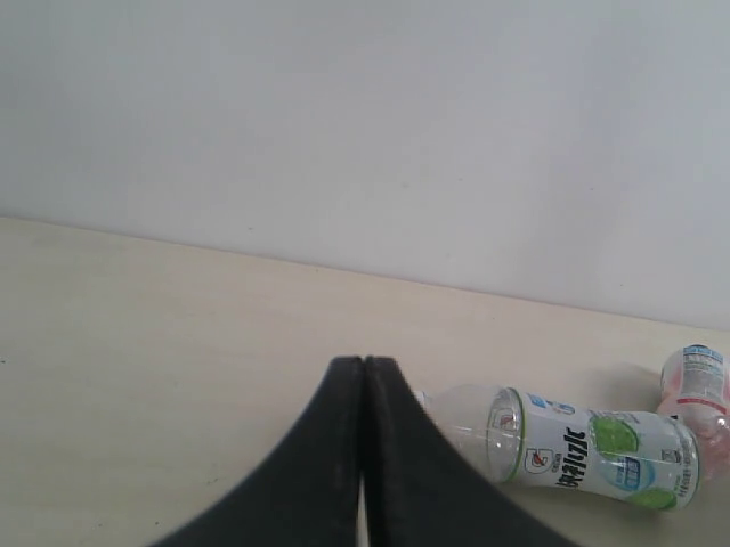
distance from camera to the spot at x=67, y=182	25.5 in
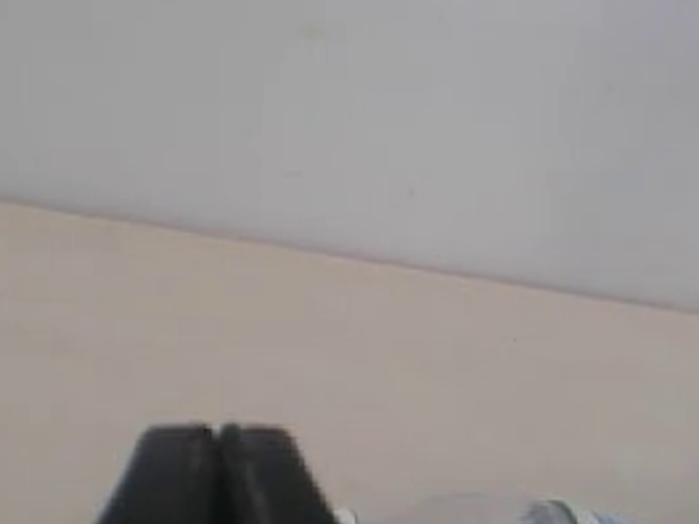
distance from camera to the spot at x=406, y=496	21.2 in
